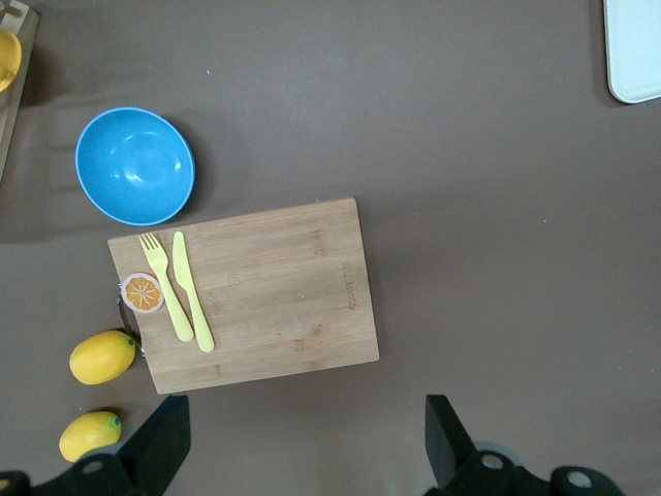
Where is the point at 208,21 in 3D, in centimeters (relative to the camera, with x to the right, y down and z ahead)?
(-14.9, -27.4, 47.0)

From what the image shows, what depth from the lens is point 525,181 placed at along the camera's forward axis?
527 mm

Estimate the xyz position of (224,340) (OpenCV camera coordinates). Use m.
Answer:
(-0.154, 0.124, 0.562)

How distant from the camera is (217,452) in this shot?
62.4 cm

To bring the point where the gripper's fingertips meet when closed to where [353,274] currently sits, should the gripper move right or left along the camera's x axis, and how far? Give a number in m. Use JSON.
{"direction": "right", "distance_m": 0.037}

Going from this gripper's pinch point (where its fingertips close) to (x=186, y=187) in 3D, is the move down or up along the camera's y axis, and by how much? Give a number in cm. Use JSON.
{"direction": "up", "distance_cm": 14.1}

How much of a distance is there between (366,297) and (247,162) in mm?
238

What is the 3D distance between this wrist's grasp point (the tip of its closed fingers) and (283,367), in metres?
0.428

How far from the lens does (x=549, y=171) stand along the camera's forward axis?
0.524 m

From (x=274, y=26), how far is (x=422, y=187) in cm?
26.8

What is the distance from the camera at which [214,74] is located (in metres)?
0.485

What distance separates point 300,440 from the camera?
0.622m

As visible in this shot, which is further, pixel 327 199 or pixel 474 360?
pixel 474 360

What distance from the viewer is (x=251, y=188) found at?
0.521 metres

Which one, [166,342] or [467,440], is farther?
[166,342]

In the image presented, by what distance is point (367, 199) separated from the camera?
52.8 cm

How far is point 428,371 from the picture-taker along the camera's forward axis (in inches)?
23.46

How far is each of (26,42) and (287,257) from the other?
0.390 m

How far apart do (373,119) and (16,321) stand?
0.568m

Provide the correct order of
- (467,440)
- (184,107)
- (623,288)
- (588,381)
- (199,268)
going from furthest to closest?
(588,381) → (623,288) → (199,268) → (184,107) → (467,440)

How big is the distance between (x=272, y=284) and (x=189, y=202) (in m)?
0.154

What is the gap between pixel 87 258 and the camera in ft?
1.772

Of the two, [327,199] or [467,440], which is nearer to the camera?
[467,440]

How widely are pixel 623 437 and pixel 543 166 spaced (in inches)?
18.26

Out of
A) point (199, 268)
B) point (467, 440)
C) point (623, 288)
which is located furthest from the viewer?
point (623, 288)

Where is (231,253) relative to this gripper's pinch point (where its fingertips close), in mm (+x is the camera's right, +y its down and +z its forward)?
(-124, -61, 365)

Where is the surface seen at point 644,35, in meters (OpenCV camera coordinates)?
(0.376, -0.262, 0.481)
